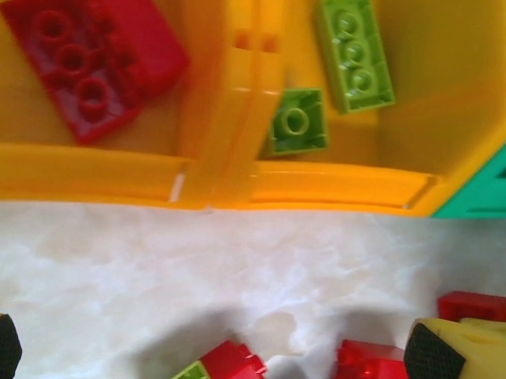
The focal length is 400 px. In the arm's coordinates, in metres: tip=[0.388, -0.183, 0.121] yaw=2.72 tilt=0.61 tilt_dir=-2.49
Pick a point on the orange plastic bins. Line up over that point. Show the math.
Orange plastic bins: at (44, 173)
Spot straight below the gripper: (142, 276)
Offset right in the picture ≈ -0.043 m
Offset up in the picture ≈ 0.044 m
Picture right, in the arm's axes = (cos(yaw), sin(yaw)) = (cos(2.72), sin(2.72)) = (-0.912, 0.409)
Picture up, in the arm's axes = (-sin(yaw), cos(yaw)) = (-0.409, -0.912)
Move = offset right * picture right + offset up * picture up = -0.043 * (-0.912, 0.409) + 0.044 * (-0.409, -0.912) = (0.021, -0.058) m
Target = tip + move = (0.388, -0.183) + (0.021, -0.058) = (0.409, -0.241) m
Length of the move = sqrt(0.021^2 + (-0.058)^2) = 0.062 m
Lined up before moving (within 0.02 m)? 0.062 >= 0.02, so no
